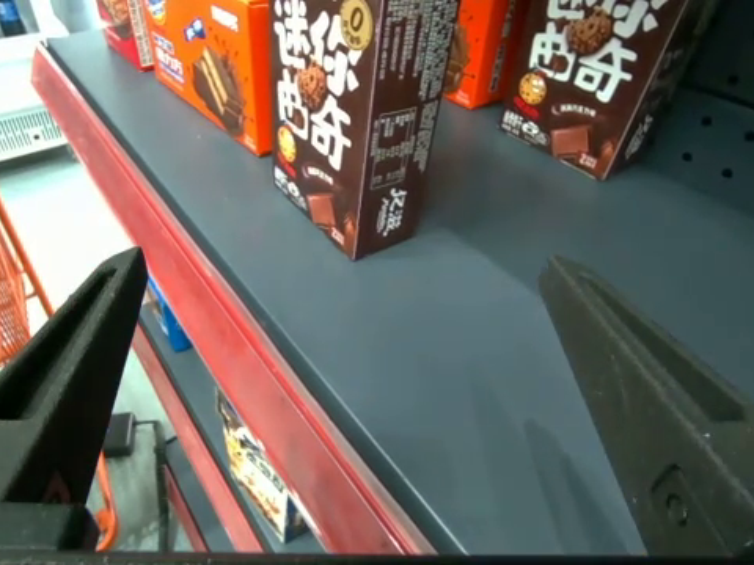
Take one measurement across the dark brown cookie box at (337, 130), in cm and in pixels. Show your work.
Actual size ≈ 9.9 cm
Edges: (275, 130), (434, 130)
Apparent size = 434 - 275 = 159 px
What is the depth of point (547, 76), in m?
0.364
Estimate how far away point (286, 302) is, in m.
0.277
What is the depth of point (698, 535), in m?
0.074
